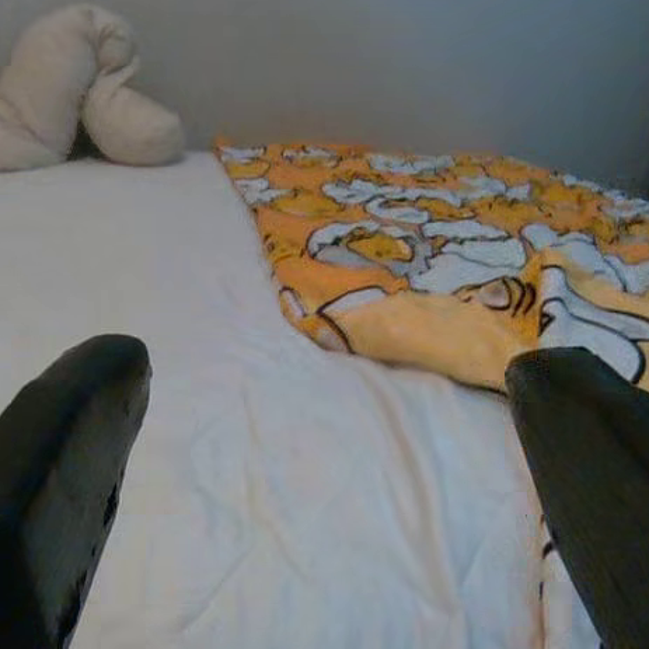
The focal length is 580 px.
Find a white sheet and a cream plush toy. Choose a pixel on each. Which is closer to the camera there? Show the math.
White sheet: at (323, 501), depth: about 38.4 cm
Cream plush toy: at (70, 70), depth: about 109.0 cm
Compare the depths: 38.4 < 109.0
Closer to the camera: white sheet
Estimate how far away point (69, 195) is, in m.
0.95
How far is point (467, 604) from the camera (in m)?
0.33
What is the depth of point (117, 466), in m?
0.09
